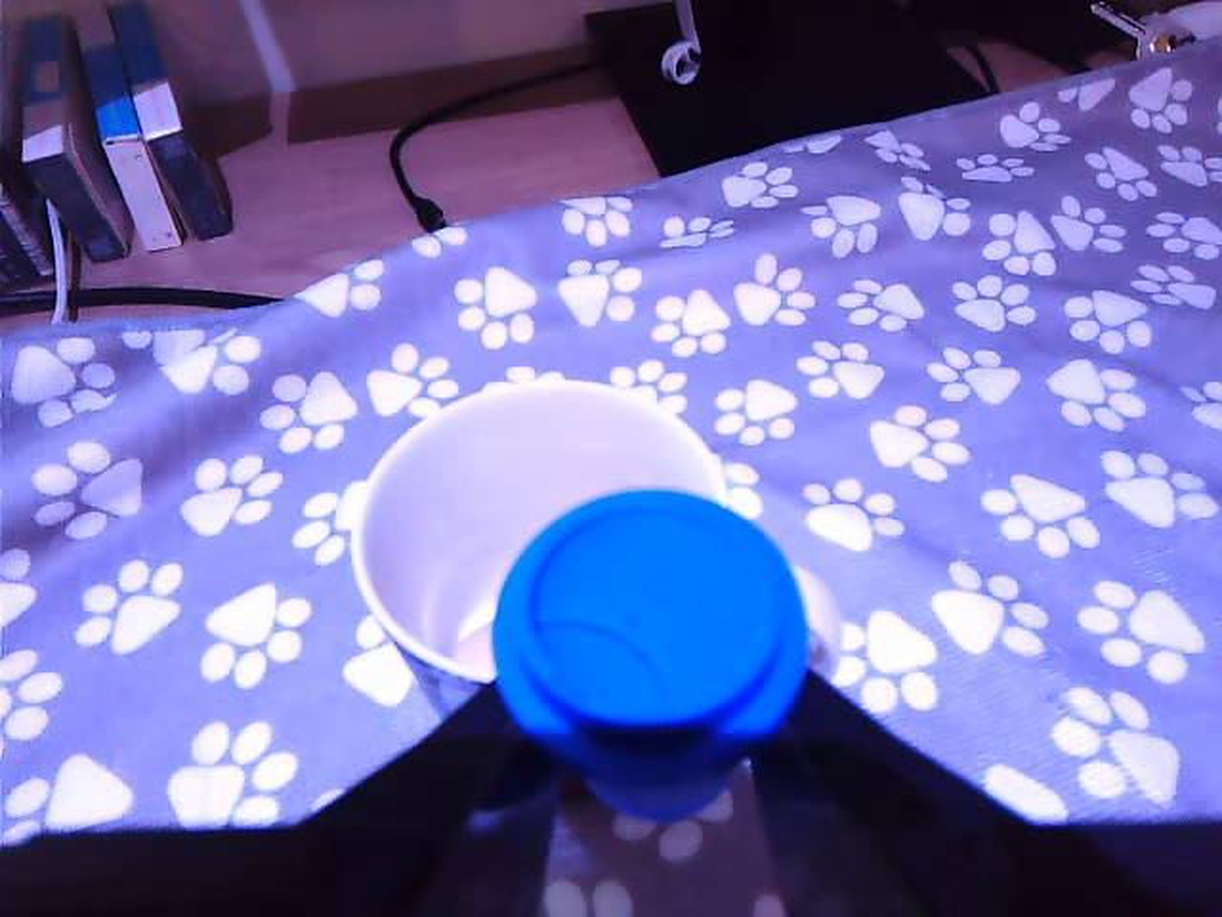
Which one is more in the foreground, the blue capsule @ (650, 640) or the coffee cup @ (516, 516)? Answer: The blue capsule.
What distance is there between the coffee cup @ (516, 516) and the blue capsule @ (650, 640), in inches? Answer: Roughly 5.7 inches.
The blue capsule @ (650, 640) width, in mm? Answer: Roughly 33 millimeters.
